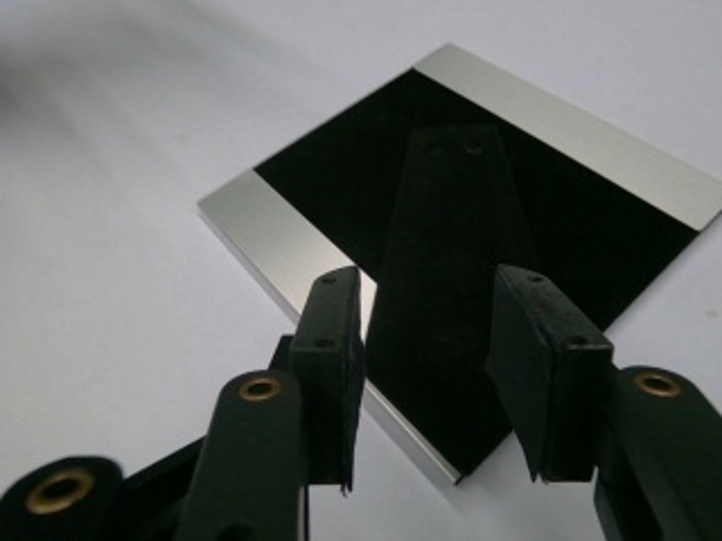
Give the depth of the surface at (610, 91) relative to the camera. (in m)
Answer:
around 0.232 meters
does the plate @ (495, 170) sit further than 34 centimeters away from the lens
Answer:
no
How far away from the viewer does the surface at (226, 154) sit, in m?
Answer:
around 0.241 meters
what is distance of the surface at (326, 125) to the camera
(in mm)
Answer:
around 239 millimeters
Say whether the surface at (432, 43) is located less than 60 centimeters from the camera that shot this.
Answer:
yes
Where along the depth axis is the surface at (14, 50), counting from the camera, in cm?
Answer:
around 31.6 centimeters
